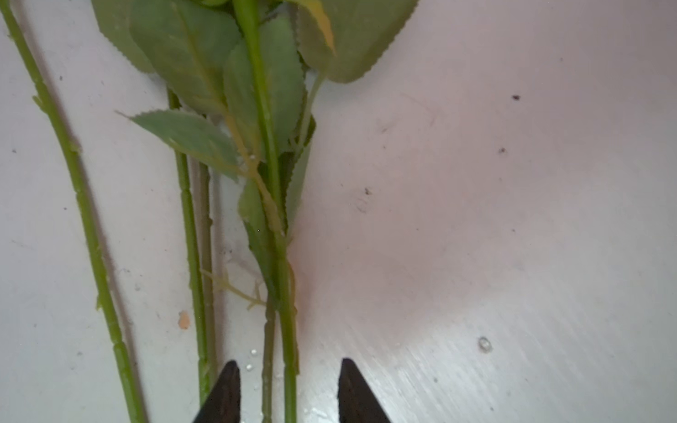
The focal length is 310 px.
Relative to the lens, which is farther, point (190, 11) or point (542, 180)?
point (542, 180)

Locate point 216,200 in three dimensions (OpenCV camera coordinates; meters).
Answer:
(-0.056, -0.005, 0.131)

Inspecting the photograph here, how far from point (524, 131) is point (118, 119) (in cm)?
17.9

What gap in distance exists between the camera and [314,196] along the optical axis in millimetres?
133

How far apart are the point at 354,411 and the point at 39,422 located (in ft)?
0.538

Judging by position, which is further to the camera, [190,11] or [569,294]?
[569,294]

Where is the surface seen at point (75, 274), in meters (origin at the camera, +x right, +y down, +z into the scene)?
(-0.126, 0.029, 0.128)

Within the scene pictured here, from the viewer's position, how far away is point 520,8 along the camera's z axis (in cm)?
13.8

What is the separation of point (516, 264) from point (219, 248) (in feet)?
0.402

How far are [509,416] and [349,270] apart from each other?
8.0 cm

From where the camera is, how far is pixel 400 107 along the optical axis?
13.6 cm

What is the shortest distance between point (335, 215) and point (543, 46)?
0.343 feet

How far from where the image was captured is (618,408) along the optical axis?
138mm

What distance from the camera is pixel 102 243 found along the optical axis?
12.8 centimetres

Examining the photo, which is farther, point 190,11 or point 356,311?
point 356,311

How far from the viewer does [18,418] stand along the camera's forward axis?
126mm

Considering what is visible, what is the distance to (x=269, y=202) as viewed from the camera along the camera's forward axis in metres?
0.106

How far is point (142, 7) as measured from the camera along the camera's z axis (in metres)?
0.096

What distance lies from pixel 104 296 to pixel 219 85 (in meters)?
0.103

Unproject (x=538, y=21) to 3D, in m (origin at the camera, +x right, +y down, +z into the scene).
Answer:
(0.079, -0.072, 0.138)

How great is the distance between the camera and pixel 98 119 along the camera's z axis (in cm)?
12.9
